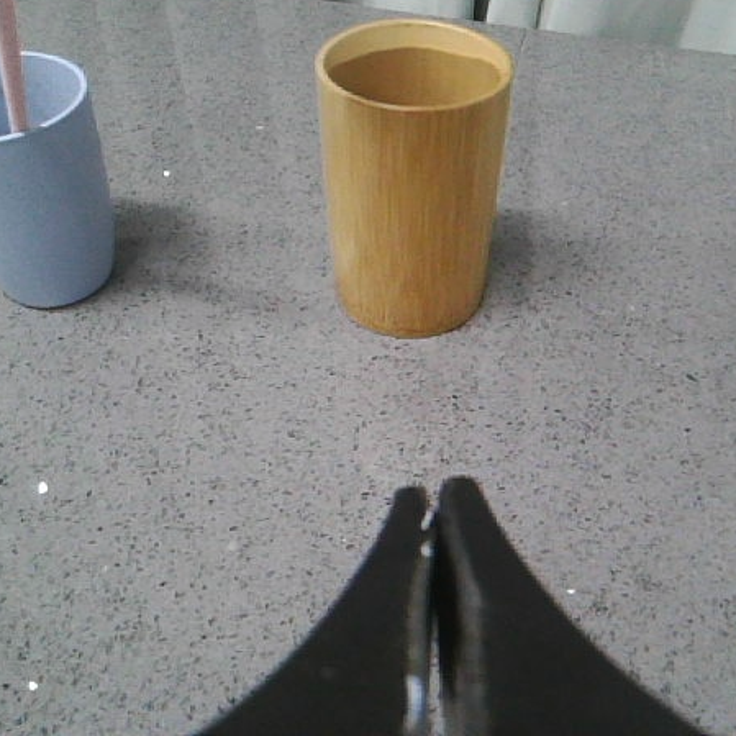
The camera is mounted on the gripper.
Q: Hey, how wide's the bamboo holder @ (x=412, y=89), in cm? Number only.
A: 7.6
